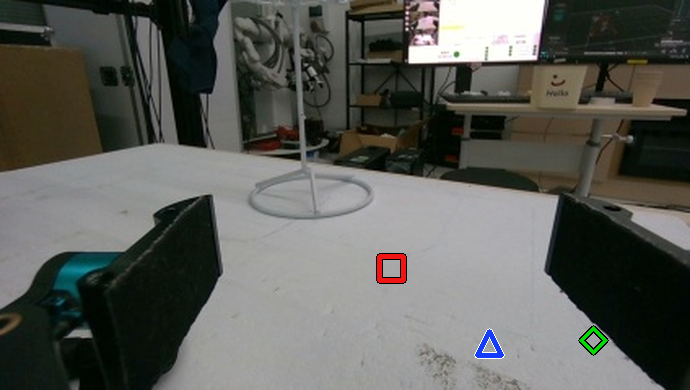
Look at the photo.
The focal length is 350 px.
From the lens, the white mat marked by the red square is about 0.256 metres away.
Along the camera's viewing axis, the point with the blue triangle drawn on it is 0.186 metres out.
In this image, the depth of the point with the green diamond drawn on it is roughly 0.189 metres.
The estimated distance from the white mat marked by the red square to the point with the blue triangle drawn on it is 0.086 metres.
